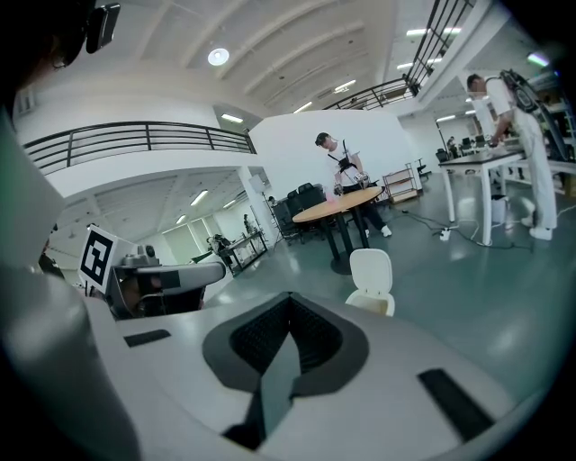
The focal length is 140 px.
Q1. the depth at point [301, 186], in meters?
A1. 2.835 m.

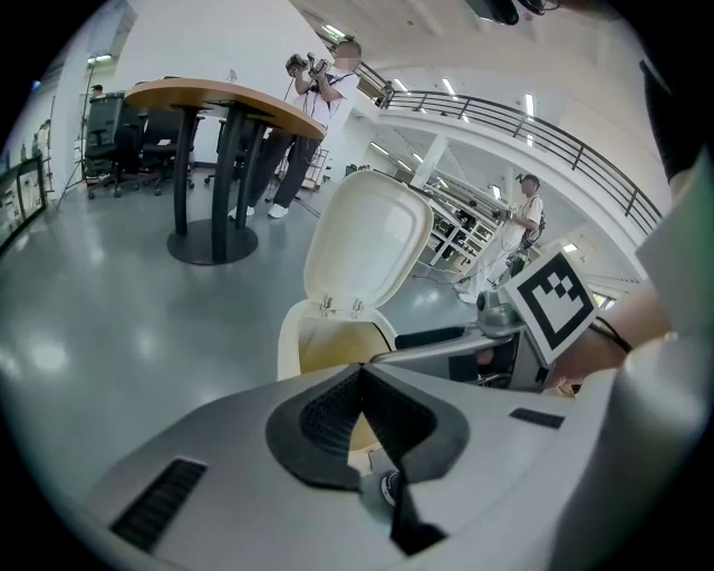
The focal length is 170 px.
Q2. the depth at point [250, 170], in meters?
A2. 0.787 m.

